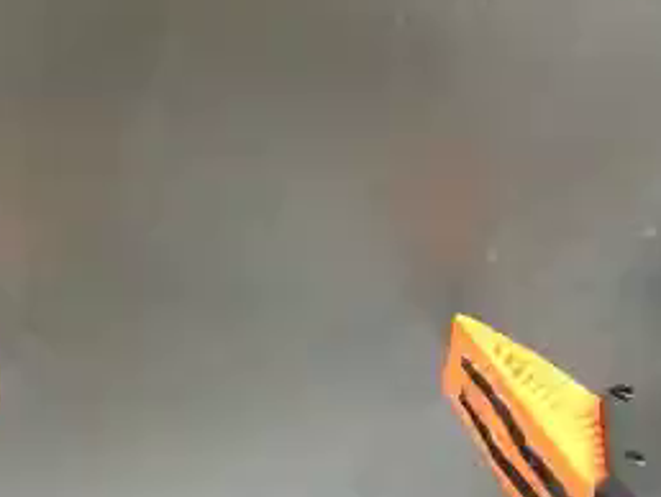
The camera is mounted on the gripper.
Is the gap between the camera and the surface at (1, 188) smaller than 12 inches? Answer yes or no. yes
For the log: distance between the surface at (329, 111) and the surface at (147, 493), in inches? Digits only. 6.6
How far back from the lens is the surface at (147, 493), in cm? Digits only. 23.0
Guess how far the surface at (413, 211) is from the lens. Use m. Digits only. 0.171
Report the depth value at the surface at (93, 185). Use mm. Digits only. 146
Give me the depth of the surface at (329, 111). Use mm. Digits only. 147
